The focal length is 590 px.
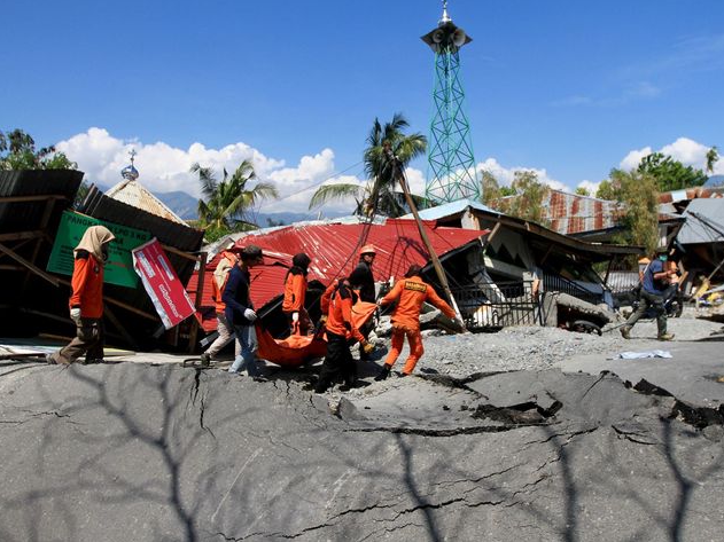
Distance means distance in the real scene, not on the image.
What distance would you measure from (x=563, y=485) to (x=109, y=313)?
7698mm

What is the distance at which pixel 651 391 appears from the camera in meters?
4.54

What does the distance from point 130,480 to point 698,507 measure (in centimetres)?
343

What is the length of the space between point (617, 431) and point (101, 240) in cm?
532

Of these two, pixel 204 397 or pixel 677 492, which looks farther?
pixel 204 397

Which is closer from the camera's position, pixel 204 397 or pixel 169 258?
pixel 204 397

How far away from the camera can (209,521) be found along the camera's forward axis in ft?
11.7

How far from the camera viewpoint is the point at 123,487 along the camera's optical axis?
391 centimetres

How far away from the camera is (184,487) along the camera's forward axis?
385 cm

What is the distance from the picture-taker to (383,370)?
7.04 meters

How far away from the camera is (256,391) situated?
4.62 m

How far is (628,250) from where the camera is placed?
2007 centimetres

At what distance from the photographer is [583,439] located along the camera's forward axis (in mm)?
3601

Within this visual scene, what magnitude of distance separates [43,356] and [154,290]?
2.26 metres

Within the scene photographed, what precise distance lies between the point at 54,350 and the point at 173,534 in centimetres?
468

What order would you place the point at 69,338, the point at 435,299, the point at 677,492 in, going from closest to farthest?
the point at 677,492 → the point at 435,299 → the point at 69,338

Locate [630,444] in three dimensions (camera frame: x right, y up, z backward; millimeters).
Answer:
(1604, -1035, -3490)

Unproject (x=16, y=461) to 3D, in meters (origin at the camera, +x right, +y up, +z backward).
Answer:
(-2.47, -1.36, -4.24)

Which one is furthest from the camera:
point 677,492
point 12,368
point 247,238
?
point 247,238

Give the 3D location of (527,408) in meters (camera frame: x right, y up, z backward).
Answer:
(1.31, -1.09, -4.64)

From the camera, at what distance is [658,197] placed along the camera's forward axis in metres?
29.8

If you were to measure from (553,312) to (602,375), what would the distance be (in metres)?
7.16
